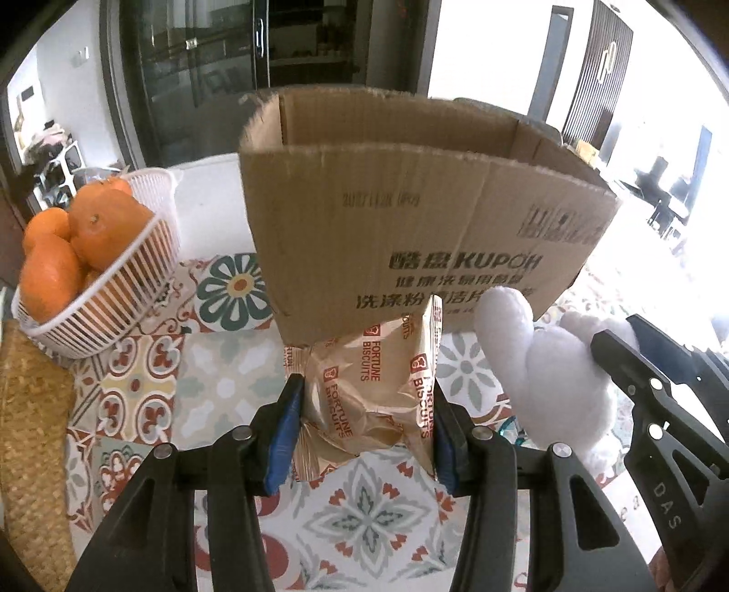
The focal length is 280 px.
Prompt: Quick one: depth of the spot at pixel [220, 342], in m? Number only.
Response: 0.209

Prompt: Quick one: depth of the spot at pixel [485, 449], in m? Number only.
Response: 0.065

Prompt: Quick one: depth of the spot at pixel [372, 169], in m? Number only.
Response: 0.100

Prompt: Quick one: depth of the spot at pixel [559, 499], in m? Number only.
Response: 0.043

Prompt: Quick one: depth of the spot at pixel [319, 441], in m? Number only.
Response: 0.108

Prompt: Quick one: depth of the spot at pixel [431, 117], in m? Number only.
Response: 0.199

